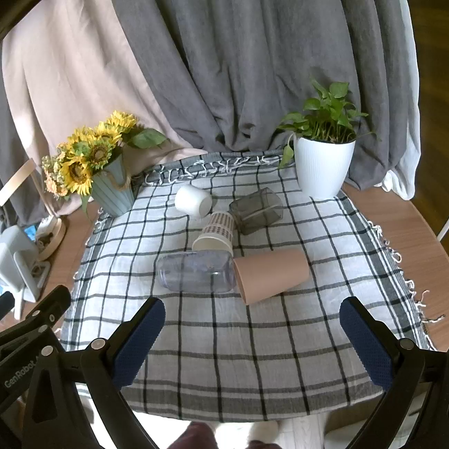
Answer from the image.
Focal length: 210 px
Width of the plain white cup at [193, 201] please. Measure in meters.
0.085 m
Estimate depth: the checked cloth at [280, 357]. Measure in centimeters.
27.0 cm
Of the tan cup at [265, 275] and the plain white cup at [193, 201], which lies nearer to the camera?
the tan cup
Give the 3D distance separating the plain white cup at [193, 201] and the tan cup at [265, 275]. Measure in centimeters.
24.0 cm
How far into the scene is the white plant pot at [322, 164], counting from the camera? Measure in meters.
0.408 m
